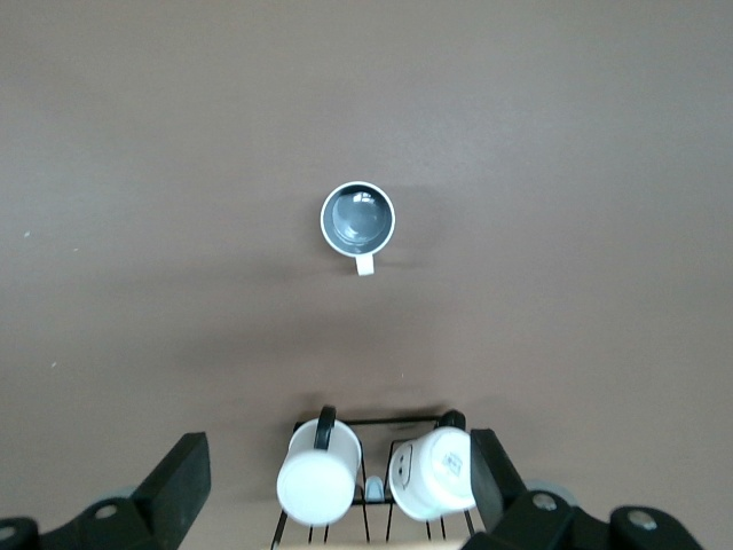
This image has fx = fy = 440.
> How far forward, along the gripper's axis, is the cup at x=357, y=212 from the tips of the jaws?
16.4 in
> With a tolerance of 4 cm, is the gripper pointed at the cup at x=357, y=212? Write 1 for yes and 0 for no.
0
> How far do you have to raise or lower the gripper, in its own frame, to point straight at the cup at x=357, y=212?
3.7 in up
